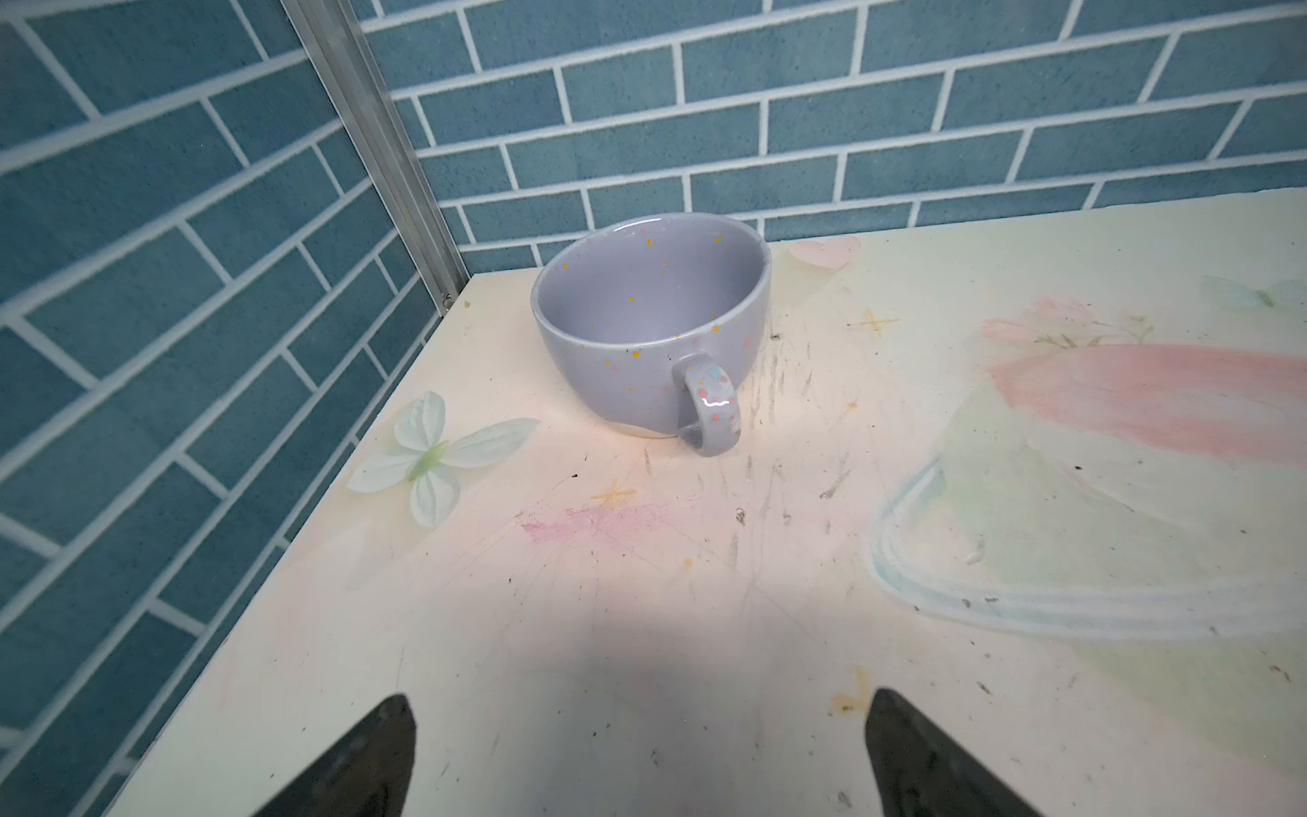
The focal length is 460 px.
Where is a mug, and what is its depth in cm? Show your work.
Pixel: (651, 299)
Edges: (622, 426), (669, 213)
Apparent span = √((669 - 622)² + (426 - 213)²) = 218 px
Actual span ≈ 12.6 cm
Distance = focal length × actual span / apparent span = 460 × 12.6 / 218 = 26.6 cm
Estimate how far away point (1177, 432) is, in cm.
21.1
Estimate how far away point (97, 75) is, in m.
0.232
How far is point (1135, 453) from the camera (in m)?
0.207
